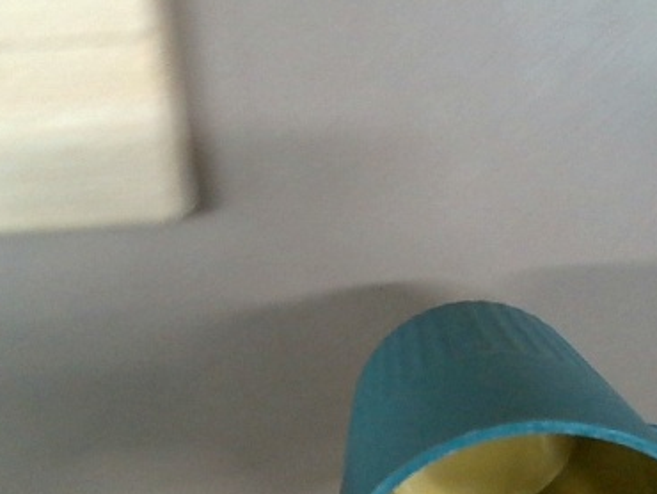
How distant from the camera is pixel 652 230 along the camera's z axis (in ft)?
0.79

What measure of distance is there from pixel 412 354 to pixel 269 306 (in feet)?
0.34

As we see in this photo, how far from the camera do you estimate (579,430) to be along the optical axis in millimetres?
116

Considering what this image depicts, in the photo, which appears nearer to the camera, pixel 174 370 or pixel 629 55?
pixel 629 55

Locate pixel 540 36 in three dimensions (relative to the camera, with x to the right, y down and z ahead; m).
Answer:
(0.073, -0.072, 0.233)

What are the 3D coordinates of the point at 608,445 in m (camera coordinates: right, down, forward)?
(0.078, 0.055, 0.182)

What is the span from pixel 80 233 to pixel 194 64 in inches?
2.97

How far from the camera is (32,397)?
28.1 cm

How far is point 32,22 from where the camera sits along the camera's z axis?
24.1 cm

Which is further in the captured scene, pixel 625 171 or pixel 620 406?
pixel 625 171

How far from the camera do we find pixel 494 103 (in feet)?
0.78

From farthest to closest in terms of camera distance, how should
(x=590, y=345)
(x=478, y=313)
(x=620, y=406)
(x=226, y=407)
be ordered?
(x=226, y=407) → (x=590, y=345) → (x=478, y=313) → (x=620, y=406)

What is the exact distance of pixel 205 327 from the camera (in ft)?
0.88

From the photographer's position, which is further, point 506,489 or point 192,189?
point 192,189

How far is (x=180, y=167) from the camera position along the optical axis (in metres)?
0.25

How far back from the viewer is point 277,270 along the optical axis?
26.0cm

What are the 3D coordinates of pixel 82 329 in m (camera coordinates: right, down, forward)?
(-0.094, 0.032, 0.273)

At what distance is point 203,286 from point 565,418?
17.2 cm

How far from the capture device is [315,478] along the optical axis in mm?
276

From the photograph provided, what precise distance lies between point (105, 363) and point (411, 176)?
0.457 ft

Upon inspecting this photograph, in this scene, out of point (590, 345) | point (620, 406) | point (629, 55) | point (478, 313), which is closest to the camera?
point (620, 406)

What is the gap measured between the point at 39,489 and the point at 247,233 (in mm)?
142

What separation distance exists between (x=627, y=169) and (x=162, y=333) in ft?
0.60
